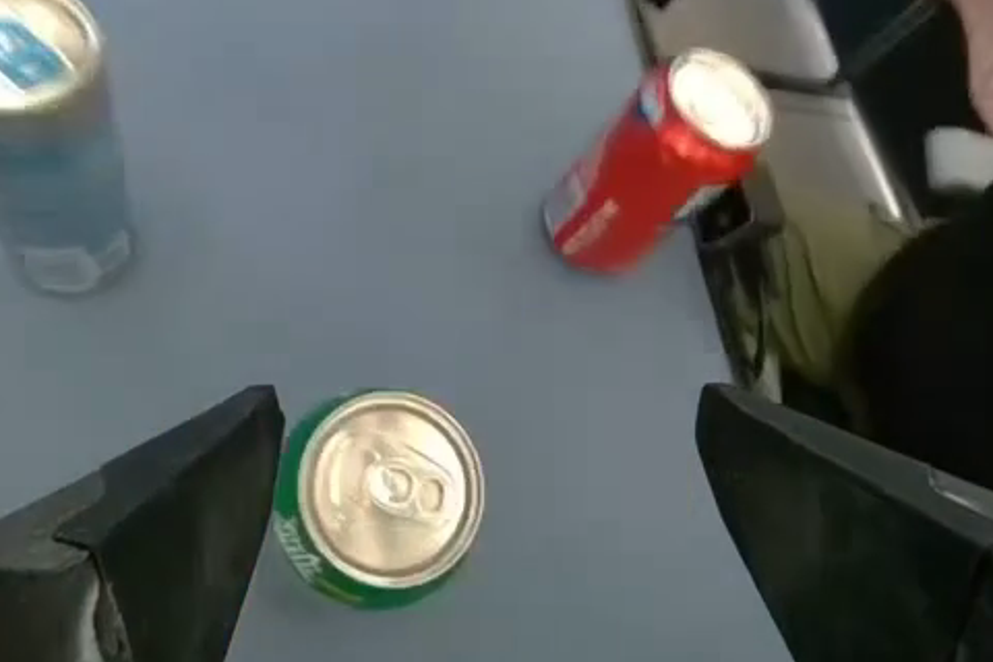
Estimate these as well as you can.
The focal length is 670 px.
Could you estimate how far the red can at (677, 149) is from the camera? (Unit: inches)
Maybe 11.7 inches.

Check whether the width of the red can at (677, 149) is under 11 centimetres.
yes

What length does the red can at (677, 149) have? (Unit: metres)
Estimated 0.130 metres.

